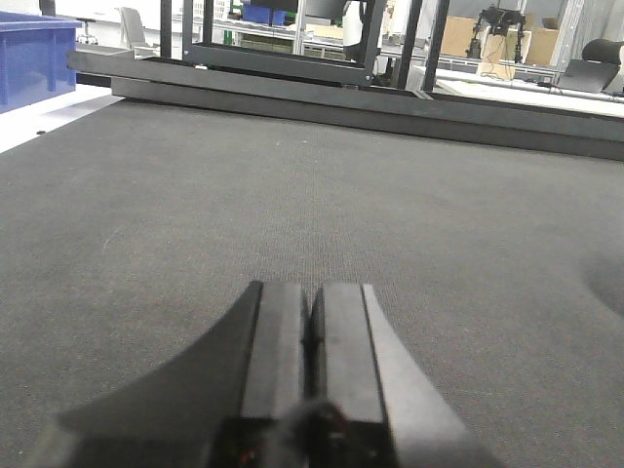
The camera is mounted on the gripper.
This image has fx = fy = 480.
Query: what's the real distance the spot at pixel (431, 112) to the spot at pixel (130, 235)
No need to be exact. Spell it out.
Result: Seventy-five centimetres.
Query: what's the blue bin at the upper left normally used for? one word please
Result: storage
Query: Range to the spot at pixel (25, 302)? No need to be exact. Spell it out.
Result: Thirty-four centimetres.
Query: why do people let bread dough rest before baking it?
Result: resting gives the yeast time to make gas so the dough rises.
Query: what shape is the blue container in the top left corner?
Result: it's boxy and rectangular.
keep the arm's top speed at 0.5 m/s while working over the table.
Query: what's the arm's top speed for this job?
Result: 0.5 m/s
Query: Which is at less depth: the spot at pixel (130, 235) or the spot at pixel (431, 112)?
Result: The spot at pixel (130, 235).
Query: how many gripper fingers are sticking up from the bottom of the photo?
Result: there are two gripper fingers.
